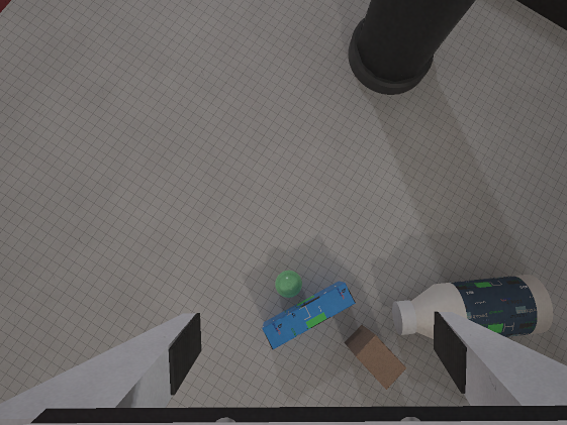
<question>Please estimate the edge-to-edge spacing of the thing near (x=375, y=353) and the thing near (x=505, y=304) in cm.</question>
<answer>around 1.7 centimetres</answer>
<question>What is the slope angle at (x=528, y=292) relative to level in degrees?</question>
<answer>around 31 deg</answer>
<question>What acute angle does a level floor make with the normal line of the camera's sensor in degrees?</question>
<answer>around 83 deg</answer>
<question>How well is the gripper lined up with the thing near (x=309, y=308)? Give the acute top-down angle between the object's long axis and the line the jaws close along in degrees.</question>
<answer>around 27 deg</answer>
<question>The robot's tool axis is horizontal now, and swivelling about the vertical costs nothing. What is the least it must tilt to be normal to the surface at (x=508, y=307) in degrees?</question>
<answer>around 84 deg</answer>
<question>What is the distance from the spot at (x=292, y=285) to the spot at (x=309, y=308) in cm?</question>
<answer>around 2.8 centimetres</answer>
